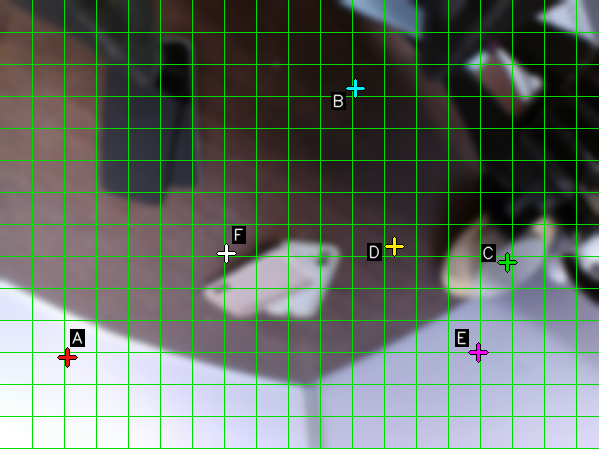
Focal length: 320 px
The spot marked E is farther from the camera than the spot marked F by 11.9 cm.
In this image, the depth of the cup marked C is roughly 35.9 cm.
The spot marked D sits 39.6 cm from the camera.
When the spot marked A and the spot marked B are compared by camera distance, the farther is the spot marked A.
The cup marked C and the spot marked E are 24.5 cm apart.
